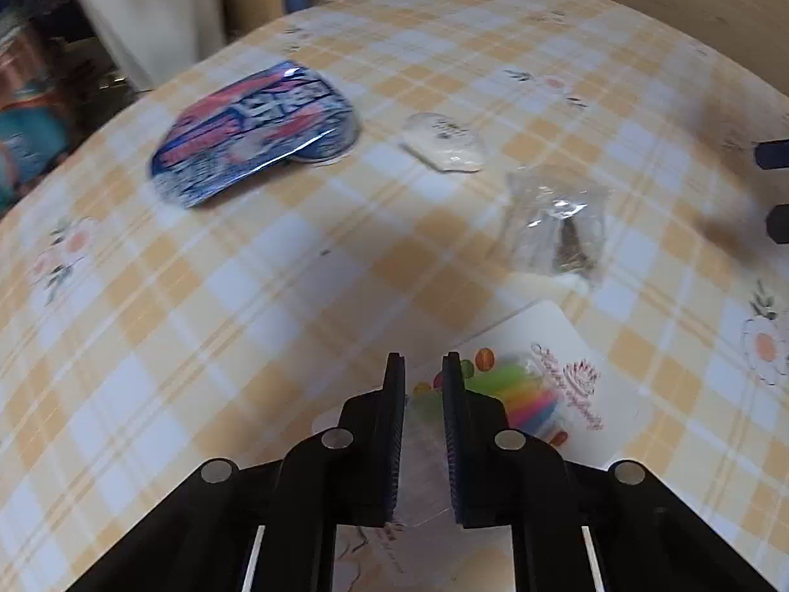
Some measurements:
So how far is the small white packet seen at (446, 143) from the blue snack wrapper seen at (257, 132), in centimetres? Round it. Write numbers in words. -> Ten centimetres
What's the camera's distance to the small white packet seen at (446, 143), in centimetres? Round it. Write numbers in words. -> Twenty centimetres
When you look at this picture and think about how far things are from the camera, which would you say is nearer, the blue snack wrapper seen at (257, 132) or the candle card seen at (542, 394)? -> The candle card
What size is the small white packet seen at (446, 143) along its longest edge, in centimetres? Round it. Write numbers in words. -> Five centimetres
